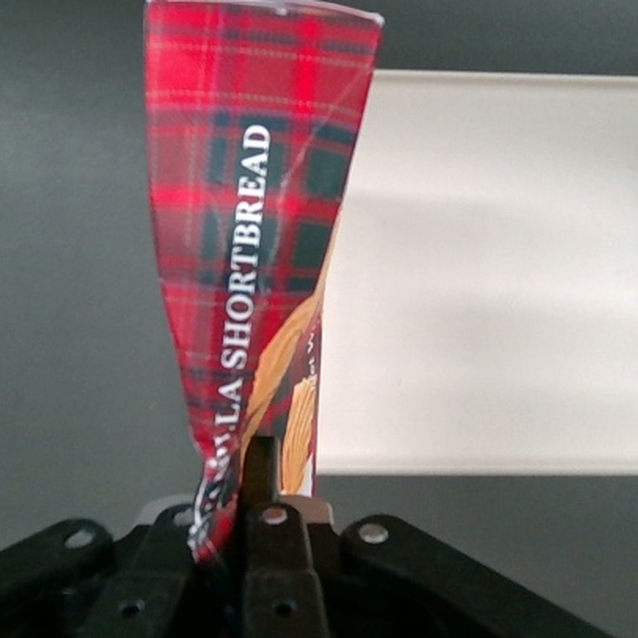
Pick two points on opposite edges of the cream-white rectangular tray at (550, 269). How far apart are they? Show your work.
Real size ≈ 26.9 cm
Edge pixels: (544, 472), (555, 77)
Size in the image = sqrt((555 - 544)^2 + (472 - 77)^2) = 395 px
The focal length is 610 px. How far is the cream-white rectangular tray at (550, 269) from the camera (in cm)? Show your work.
Depth = focal length * real size / size in the image = 610 * 26.9 / 395 = 41.5 cm
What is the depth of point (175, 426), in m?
0.423
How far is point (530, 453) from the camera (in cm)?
42.5
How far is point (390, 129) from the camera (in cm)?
39.8
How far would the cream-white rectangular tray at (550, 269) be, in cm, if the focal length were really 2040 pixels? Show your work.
Depth = focal length * real size / size in the image = 2040 * 26.9 / 395 = 138.9 cm
